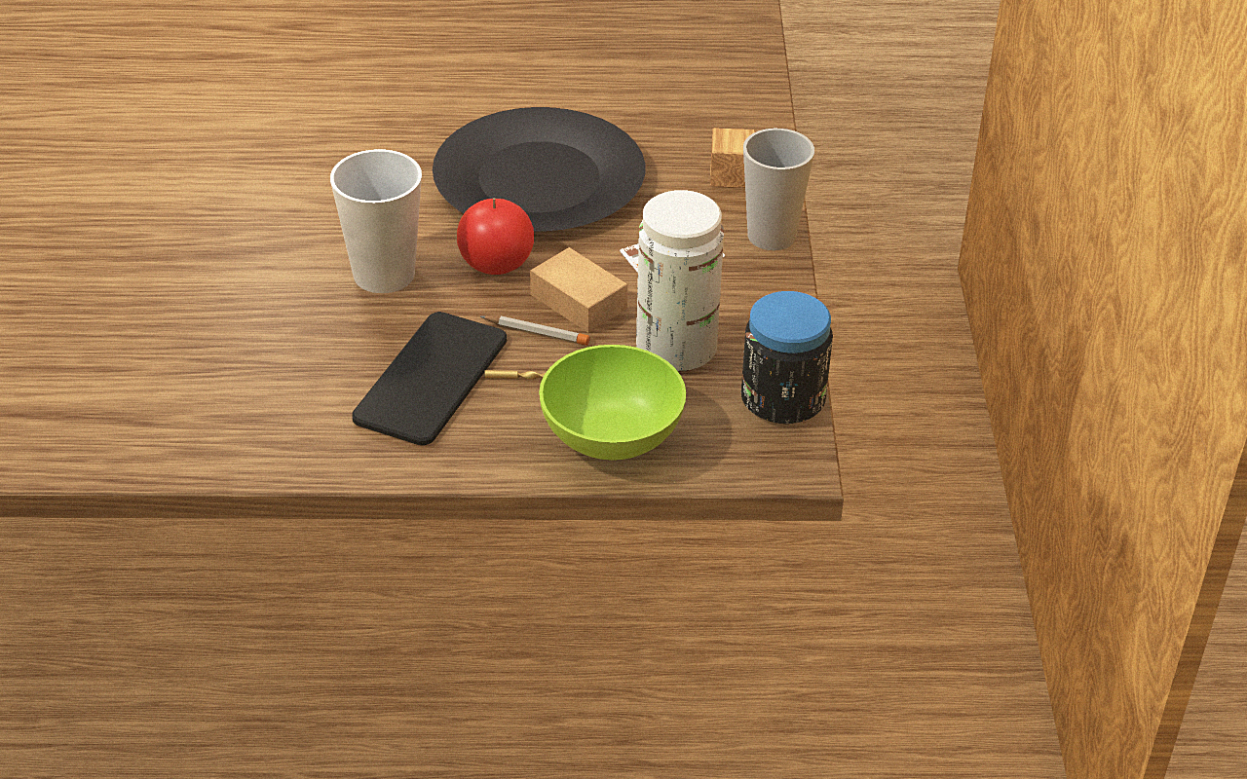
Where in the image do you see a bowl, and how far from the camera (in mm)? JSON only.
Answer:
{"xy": [612, 400], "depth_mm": 1732}

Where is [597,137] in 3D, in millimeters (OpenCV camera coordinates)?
(-26, -254, 2020)

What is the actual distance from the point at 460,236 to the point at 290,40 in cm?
45.5

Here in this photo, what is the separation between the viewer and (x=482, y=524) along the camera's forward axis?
97.49 inches

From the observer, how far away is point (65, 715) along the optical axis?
224.4 centimetres

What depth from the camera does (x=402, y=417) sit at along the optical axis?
171.0 centimetres

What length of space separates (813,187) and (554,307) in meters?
1.257

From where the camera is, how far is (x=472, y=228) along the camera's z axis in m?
1.830

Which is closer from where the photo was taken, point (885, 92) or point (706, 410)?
point (706, 410)

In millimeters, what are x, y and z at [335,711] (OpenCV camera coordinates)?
(-324, 362, 2254)

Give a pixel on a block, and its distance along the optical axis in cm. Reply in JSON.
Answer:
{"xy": [728, 157], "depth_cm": 195.4}

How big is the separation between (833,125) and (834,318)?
477 millimetres

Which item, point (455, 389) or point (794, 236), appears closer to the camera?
point (455, 389)

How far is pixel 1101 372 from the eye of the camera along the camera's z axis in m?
2.059

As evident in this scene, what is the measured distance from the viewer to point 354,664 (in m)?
2.305

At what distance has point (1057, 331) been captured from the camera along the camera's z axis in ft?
7.394

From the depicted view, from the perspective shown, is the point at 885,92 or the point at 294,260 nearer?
the point at 294,260

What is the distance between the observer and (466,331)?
1.796 metres

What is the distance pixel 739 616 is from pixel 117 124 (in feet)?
2.978
